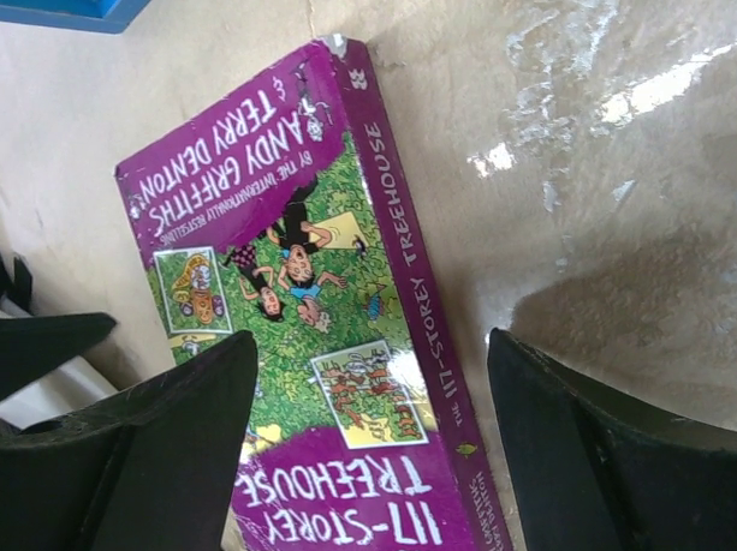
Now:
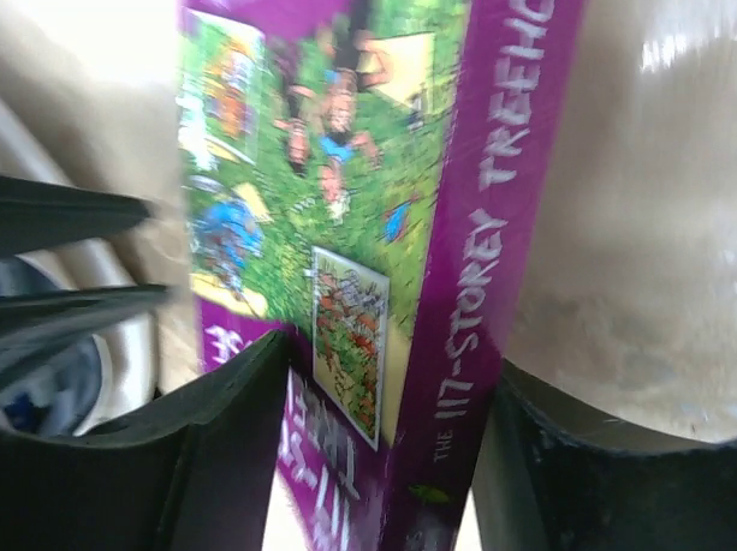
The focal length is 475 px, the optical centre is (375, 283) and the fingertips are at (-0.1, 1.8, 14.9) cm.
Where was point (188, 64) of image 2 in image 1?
[161, 287]
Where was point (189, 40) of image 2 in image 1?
[158, 272]
